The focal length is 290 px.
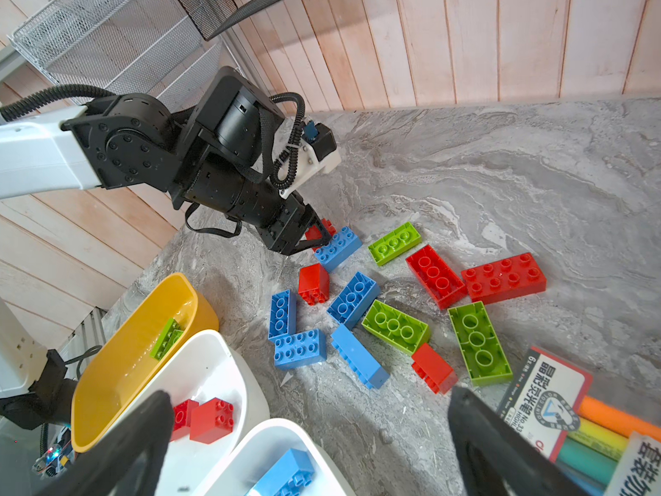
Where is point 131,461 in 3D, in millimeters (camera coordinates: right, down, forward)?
(-51, 51, 69)

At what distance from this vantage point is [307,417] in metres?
0.318

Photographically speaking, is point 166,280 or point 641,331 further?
point 166,280

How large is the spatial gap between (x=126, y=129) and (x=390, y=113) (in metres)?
0.484

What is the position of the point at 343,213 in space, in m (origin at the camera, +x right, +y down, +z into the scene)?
(0.019, -0.055, 0.476)

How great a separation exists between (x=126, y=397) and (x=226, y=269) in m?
0.257

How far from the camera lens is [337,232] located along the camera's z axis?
17.97 inches

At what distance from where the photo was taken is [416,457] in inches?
10.23

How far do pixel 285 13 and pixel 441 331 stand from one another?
67.4 cm

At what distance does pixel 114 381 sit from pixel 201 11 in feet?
2.486

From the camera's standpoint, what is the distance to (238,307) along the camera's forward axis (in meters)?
0.464

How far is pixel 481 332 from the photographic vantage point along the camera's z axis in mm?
283

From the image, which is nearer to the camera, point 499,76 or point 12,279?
point 499,76

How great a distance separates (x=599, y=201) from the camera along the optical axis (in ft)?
1.031

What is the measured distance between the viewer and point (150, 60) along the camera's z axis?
0.598 metres

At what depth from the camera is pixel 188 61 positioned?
656 mm

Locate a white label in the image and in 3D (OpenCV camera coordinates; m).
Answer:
(545, 399), at (0.162, 0.107, 0.233)

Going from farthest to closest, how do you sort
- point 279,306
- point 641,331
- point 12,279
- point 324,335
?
point 12,279 → point 279,306 → point 324,335 → point 641,331
